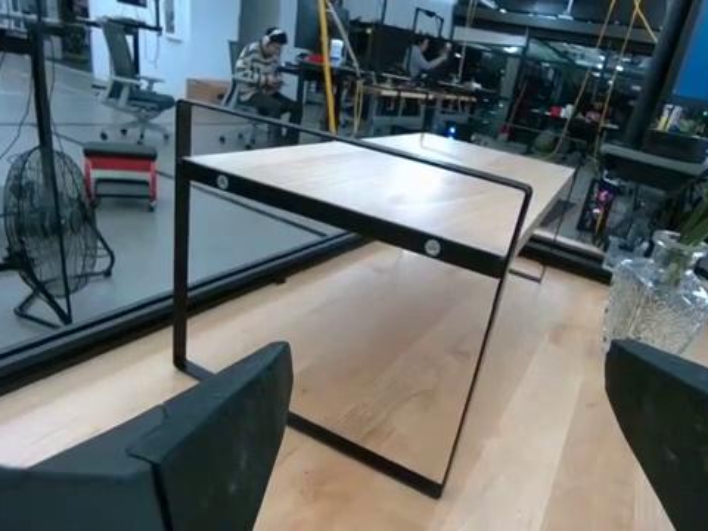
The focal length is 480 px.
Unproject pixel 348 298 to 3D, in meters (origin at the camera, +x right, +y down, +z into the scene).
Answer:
(-0.004, 0.033, 0.472)

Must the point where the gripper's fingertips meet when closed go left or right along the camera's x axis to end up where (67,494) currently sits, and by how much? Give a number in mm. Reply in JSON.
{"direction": "left", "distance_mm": 48}

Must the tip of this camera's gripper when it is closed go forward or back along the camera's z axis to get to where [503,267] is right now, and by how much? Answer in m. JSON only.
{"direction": "forward", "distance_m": 0.102}

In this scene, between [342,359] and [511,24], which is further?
[511,24]

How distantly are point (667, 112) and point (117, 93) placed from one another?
3.783 metres

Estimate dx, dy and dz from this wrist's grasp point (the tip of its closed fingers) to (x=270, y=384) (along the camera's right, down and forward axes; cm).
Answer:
(-3.7, 0.3, -1.3)

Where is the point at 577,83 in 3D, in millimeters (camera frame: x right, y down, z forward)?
(1742, -1423, 3567)

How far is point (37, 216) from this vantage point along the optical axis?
5.422ft

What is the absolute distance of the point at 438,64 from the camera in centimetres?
378.8

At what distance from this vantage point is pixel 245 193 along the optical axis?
0.273 m

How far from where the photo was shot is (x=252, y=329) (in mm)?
400

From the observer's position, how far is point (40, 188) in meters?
1.660

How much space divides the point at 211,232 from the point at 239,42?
9.527 ft

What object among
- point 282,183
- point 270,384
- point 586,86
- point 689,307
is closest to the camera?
point 270,384

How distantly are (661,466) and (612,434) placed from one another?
0.961 ft

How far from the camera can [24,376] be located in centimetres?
30.5

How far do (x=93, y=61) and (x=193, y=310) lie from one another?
4507 millimetres

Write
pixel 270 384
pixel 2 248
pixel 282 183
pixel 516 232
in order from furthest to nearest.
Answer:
pixel 2 248
pixel 282 183
pixel 516 232
pixel 270 384

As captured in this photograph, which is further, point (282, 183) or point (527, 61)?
point (527, 61)

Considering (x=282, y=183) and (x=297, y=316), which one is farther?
(x=297, y=316)

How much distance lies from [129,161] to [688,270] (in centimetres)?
286.7

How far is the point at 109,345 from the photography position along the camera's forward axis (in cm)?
34.7

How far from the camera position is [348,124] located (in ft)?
12.167

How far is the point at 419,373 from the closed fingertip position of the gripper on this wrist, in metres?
0.272

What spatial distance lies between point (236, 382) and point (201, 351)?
296 mm

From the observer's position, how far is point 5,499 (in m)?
0.042

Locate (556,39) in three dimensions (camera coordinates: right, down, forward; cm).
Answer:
(165.4, -185.0, 374.6)
